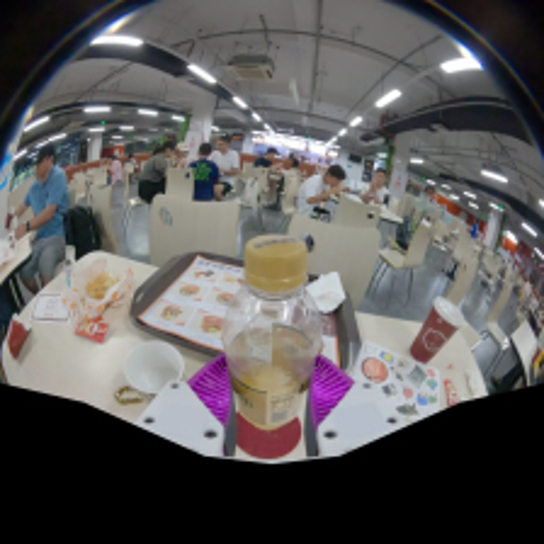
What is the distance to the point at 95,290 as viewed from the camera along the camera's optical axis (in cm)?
30.9

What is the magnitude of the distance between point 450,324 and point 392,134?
7.553 m

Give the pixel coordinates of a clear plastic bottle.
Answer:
[273,329]

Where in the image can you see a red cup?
[435, 333]

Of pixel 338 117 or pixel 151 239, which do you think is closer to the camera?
pixel 151 239

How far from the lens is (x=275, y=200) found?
13.918 feet

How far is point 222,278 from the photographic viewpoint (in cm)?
48.6

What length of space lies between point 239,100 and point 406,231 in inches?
224.73

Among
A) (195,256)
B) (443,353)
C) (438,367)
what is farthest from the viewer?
(195,256)

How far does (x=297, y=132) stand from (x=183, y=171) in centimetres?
644.4

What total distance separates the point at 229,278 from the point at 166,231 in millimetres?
398

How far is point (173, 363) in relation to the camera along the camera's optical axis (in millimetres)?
228

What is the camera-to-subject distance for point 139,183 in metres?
2.069

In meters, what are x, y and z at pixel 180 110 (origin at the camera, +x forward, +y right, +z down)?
(5.052, -3.128, -5.432)

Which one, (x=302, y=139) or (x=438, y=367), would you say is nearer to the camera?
(x=438, y=367)

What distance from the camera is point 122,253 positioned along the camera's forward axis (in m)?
2.145

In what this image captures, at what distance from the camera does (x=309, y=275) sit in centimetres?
54.5

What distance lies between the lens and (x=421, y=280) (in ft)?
9.221

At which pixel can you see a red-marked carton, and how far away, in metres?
[98,292], 0.308 metres

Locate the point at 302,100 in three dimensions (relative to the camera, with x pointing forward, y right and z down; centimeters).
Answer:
(475.7, 87.1, -509.9)
